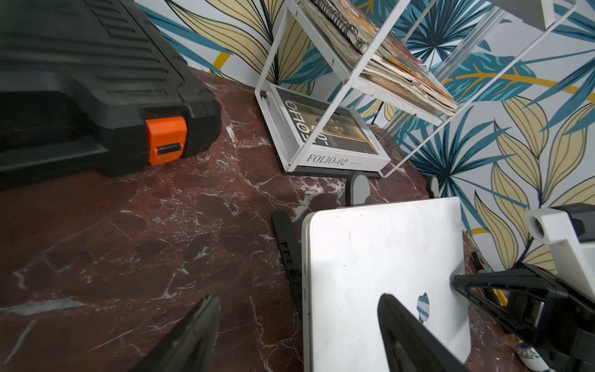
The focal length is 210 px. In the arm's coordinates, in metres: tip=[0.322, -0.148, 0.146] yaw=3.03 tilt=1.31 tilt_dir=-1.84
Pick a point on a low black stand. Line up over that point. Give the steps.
Low black stand: pixel (286, 245)
Spot straight below the gripper: (216, 352)
Gap right in the picture ≈ 0.058 m
Gap up in the picture ≈ 0.109 m
Picture right, in the arm's axes = (cos(yaw), sin(yaw)) = (cos(3.03), sin(3.03)) = (-0.994, 0.111)
Picture up, in the arm's axes = (-sin(yaw), cos(yaw)) = (-0.111, -0.994)
Move = gap right * picture right + gap up * picture up = 0.058 * (-0.994, 0.111) + 0.109 * (-0.111, -0.994) = (-0.070, -0.102) m
Goal = tip + move = (0.322, -0.148) + (-0.070, -0.102) = (0.252, -0.250) m
Length of the move = sqrt((-0.070)^2 + (-0.102)^2) = 0.124 m
Already lined up (within 0.02 m)? 0.124 >= 0.02, so no
